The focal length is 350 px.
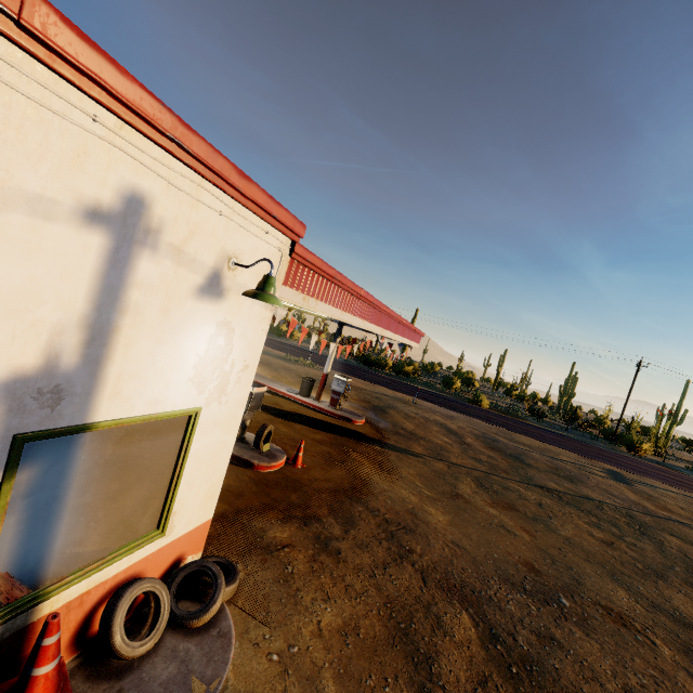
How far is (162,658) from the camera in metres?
3.65

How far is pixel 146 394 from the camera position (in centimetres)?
325

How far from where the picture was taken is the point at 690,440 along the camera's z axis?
75375 millimetres

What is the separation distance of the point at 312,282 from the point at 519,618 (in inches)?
262

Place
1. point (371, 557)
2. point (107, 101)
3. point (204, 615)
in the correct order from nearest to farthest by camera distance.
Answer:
1. point (107, 101)
2. point (204, 615)
3. point (371, 557)

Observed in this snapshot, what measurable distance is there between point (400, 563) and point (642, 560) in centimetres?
806

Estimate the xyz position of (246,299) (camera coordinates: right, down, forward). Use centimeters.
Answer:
(-120, -56, 414)

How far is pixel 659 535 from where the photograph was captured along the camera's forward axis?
1171cm

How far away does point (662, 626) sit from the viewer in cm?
686

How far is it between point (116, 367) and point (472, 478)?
12488mm

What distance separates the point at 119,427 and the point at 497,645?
240 inches

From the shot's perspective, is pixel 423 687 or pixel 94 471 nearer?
pixel 94 471

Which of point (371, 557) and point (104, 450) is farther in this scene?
point (371, 557)

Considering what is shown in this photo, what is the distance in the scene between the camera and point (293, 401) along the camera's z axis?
1585cm

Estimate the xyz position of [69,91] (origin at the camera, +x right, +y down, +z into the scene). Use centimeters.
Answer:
(-166, -153, 208)

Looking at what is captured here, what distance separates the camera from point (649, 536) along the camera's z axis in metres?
11.3

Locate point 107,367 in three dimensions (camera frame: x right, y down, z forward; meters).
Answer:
(-1.94, 0.17, 2.82)

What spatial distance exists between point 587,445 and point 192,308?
31.9 metres

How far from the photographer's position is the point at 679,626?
23.0ft

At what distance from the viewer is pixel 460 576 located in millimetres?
6633

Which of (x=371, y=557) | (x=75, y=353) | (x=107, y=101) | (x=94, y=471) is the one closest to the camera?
(x=107, y=101)

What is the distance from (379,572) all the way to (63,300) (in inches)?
241

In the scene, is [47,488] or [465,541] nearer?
[47,488]
